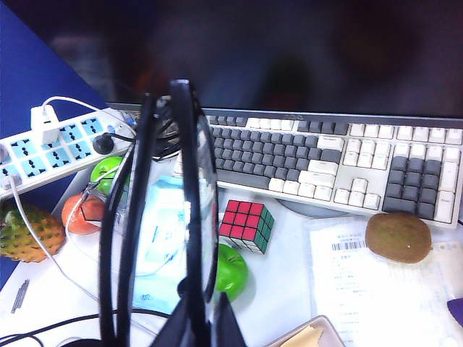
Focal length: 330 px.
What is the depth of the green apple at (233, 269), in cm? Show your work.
Physical span ≈ 6.9 cm
Endpoints: (230, 300), (235, 249)
Span in the image = √((235 − 230)² + (300 − 249)²) = 51 px
Distance = focal length × physical span ÷ span in the image = 330 × 6.9 ÷ 51 = 44.6 cm
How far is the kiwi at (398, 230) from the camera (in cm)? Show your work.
Physical span ≈ 5.7 cm
Endpoints: (398, 212), (398, 262)
Span in the image = 262 − 212 = 50 px
Distance = focal length × physical span ÷ span in the image = 330 × 5.7 ÷ 50 = 37.6 cm
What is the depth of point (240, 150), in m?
0.552
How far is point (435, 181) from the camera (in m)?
0.407
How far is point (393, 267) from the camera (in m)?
0.410
